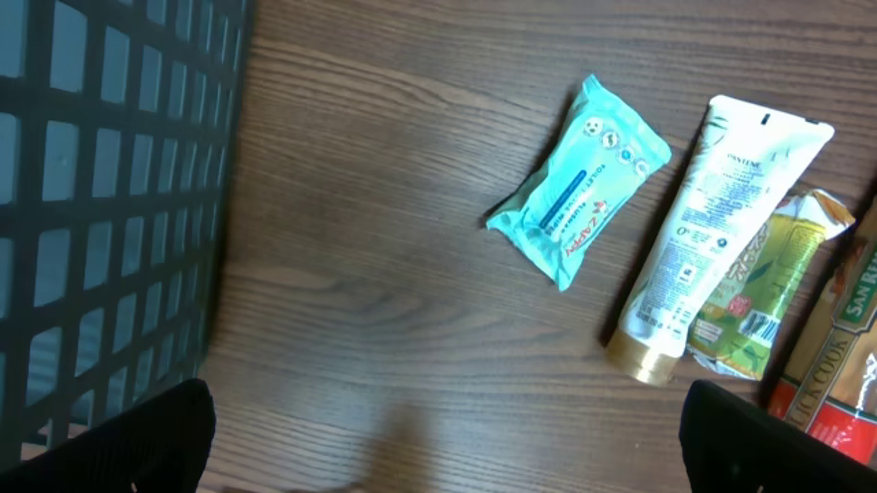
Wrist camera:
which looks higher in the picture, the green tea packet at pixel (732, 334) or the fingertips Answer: the green tea packet at pixel (732, 334)
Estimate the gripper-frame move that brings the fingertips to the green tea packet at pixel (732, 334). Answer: right 0.201 metres, then down 0.115 metres, then forward 0.176 metres
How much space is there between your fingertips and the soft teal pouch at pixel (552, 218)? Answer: ~0.235 metres
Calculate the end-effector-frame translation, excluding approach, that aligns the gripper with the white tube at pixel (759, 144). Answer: right 0.224 metres, then up 0.002 metres
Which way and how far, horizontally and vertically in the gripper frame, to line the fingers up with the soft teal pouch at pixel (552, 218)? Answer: right 0.078 metres, then down 0.046 metres
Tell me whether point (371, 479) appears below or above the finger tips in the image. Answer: below
